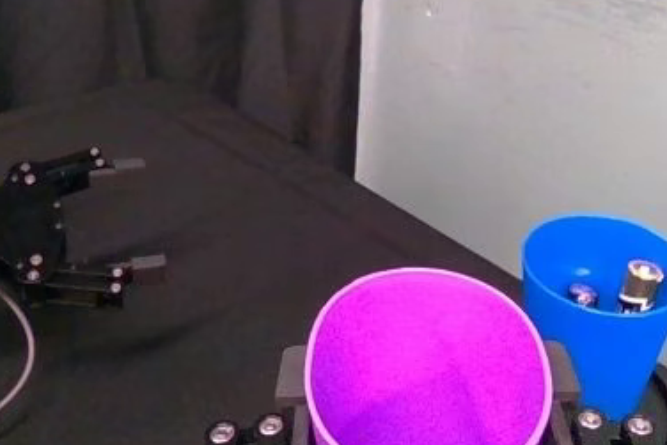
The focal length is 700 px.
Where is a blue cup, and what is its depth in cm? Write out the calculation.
Location: (614, 348)
Edges: (524, 277), (665, 339)
Size in the image = √((665 - 524)² + (339 - 277)²) = 154 px
True size ≈ 5.5 cm
Depth = focal length × true size / size in the image = 700 × 5.5 / 154 = 25.0 cm
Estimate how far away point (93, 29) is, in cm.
82.7
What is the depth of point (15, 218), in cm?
39.1
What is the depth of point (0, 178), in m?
0.662
